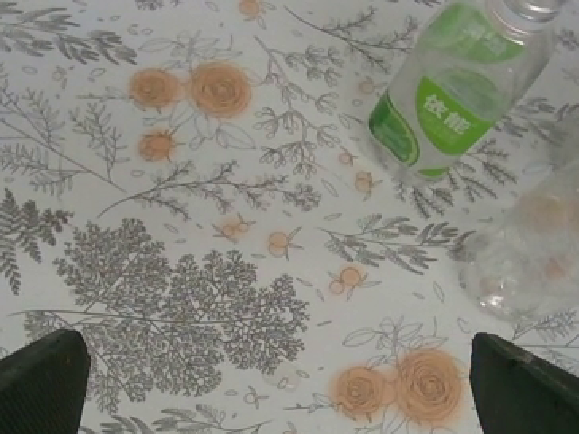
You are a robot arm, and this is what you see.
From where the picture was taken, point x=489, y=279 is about 37.4 cm away.
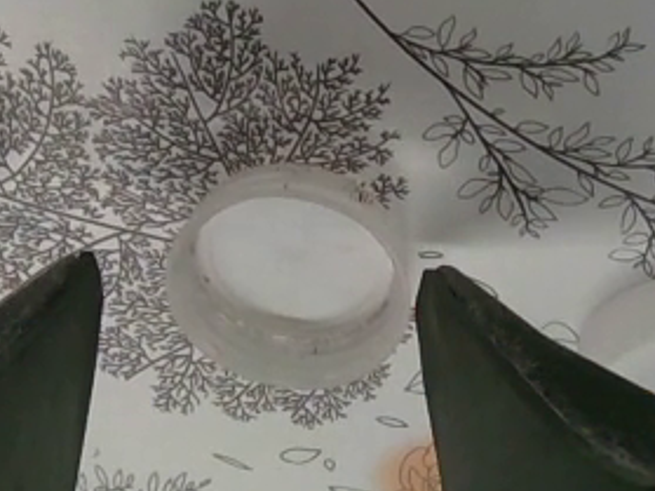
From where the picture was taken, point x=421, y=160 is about 15.1 cm away.
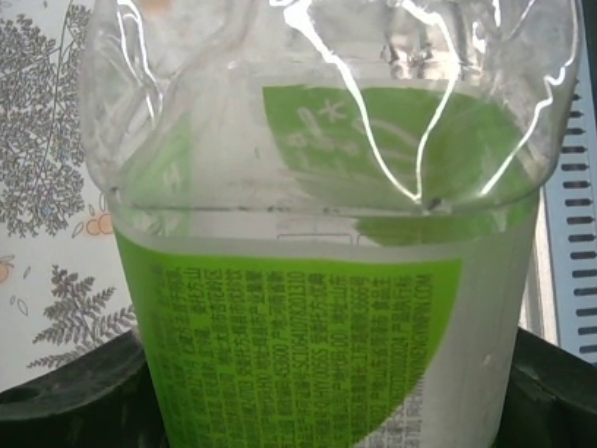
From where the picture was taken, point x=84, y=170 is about 31.4 cm away.
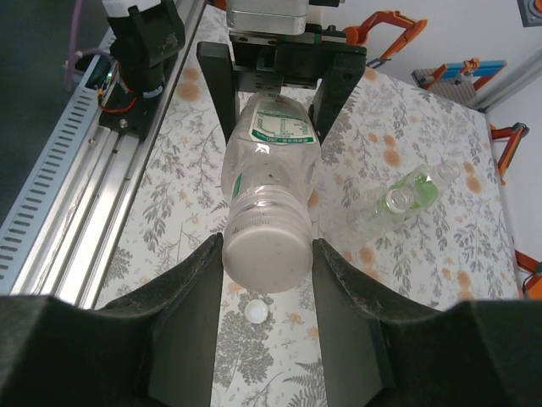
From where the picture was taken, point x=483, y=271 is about 61.9 cm away.
